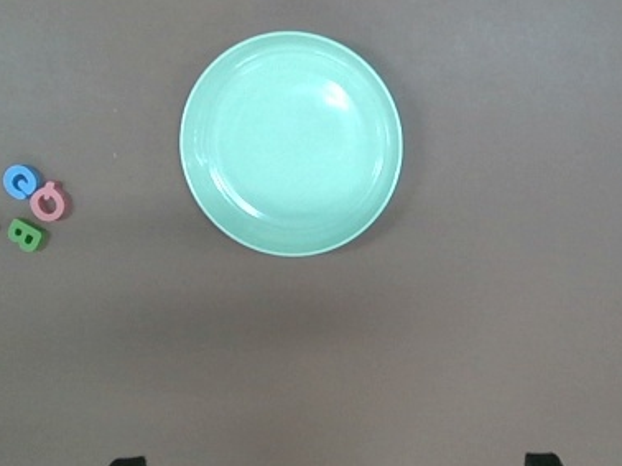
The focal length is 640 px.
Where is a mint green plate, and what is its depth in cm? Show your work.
Location: (293, 149)
Opposite edges: (211, 64), (370, 222)
Apparent size = sqrt((370 - 211)^2 + (222 - 64)^2) = 224 px
True size: about 19.8 cm
Distance = focal length * true size / apparent size = 640 * 19.8 / 224 = 56.6 cm
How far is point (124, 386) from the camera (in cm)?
64.4
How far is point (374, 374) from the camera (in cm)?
63.0
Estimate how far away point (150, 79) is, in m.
0.586
